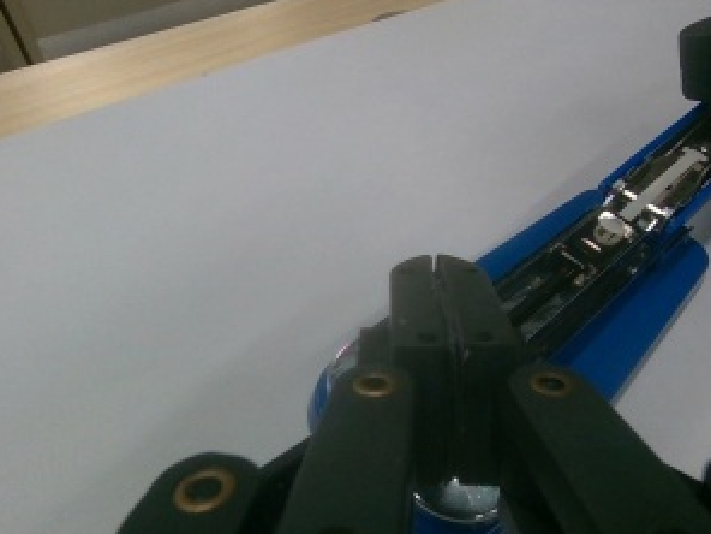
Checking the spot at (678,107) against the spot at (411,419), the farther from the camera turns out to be the spot at (678,107).
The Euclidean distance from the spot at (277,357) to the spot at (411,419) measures 9 cm.
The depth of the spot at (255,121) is 22 cm.
